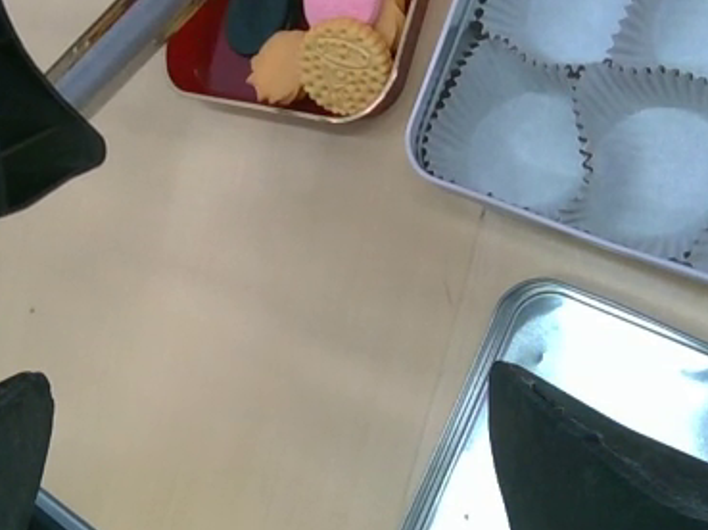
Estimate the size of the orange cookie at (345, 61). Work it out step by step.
True size ≈ 4.4 cm
Edges: (345, 20), (345, 114)
Size in pixels = 114 - 20 = 94 px
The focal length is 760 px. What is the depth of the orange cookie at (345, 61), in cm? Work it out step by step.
Distance from the camera = focal length * true size / size in pixels = 760 * 4.4 / 94 = 35.6 cm
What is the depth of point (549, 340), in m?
0.311
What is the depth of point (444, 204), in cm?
34.7
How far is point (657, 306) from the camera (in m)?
0.287
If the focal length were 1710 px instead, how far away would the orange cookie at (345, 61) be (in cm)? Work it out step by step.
Distance from the camera = focal length * true size / size in pixels = 1710 * 4.4 / 94 = 80.0 cm
